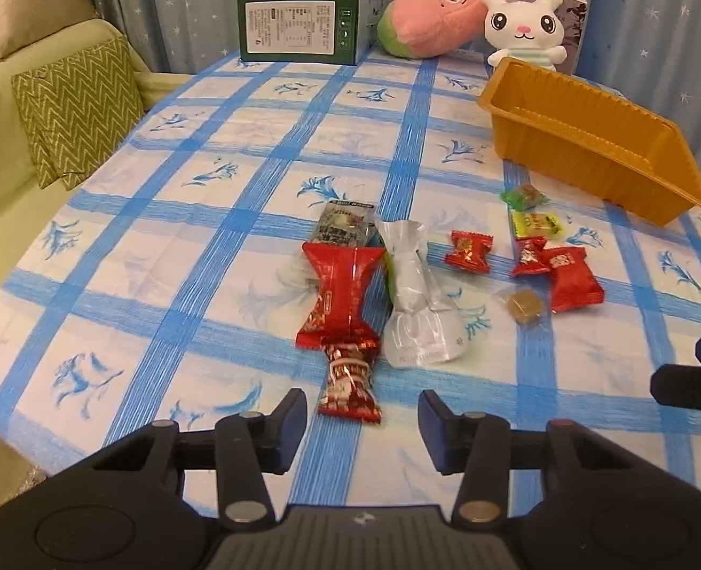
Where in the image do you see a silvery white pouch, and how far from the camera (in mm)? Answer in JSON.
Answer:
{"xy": [419, 304], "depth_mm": 242}

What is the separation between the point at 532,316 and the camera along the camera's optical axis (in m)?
0.25

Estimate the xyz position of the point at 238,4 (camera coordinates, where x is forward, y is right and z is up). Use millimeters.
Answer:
(519, -186, 462)

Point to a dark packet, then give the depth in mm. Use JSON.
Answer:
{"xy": [345, 220], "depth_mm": 290}

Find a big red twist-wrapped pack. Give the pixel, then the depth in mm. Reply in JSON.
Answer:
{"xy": [343, 295], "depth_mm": 230}

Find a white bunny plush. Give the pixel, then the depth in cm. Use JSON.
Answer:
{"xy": [525, 23], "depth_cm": 44.7}

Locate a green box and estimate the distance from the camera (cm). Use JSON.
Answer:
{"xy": [300, 30], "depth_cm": 54.1}

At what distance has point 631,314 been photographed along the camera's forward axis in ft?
0.86

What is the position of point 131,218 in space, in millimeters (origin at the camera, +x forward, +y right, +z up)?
(324, -202, 62)

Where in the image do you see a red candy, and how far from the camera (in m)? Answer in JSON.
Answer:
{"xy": [471, 250], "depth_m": 0.276}

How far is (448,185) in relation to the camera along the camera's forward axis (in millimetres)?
359

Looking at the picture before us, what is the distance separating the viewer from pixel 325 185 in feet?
1.16

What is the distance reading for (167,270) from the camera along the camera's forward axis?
0.932 ft

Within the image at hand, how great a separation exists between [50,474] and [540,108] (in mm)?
647

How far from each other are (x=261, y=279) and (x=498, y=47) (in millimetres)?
516

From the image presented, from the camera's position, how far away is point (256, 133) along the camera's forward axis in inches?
16.45

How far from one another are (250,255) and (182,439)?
0.22 m

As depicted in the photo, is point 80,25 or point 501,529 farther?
point 80,25

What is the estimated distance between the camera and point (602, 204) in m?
0.36

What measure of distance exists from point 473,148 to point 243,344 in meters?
0.32

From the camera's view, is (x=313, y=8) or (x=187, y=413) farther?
(x=313, y=8)

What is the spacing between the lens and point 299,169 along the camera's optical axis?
1.214 feet

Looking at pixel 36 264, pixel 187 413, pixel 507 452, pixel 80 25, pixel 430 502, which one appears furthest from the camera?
pixel 80 25
